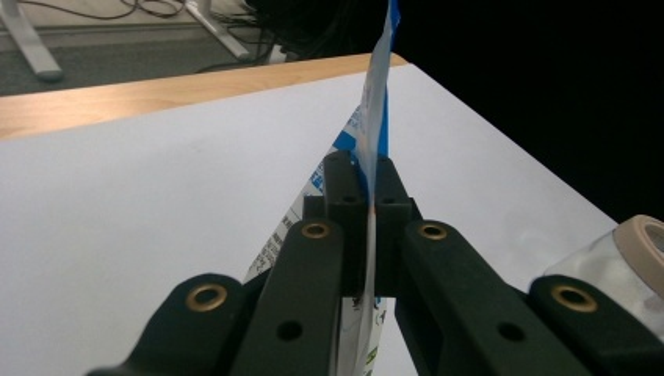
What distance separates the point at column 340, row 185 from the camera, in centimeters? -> 9.4 centimeters
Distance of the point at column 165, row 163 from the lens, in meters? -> 0.252 meters
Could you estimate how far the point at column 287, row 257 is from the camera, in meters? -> 0.068 meters
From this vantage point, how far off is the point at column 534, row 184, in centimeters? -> 44.6 centimeters
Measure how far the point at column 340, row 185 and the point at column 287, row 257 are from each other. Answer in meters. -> 0.032 meters
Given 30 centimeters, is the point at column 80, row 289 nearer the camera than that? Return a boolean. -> true
